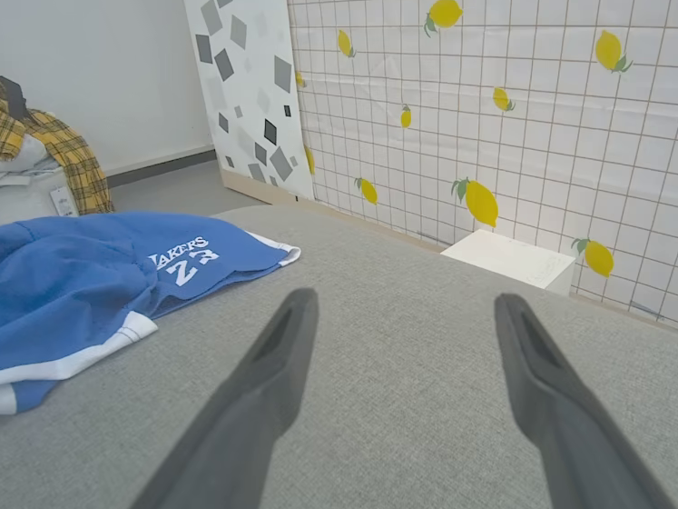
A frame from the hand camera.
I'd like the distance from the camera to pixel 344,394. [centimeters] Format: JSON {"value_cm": 26.5}
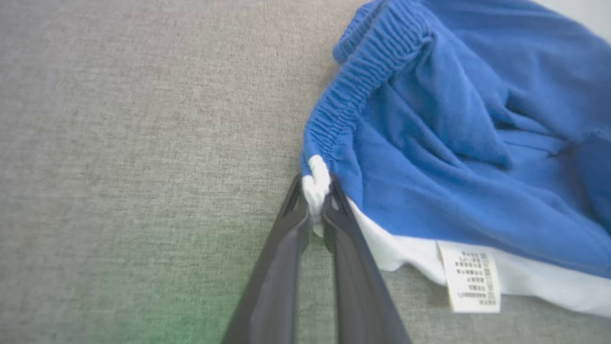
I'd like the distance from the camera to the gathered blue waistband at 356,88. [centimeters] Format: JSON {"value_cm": 9.8}
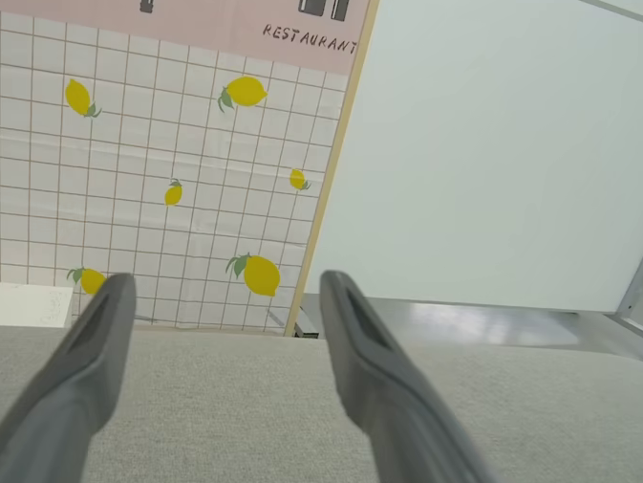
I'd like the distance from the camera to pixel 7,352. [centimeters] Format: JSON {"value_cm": 31.4}
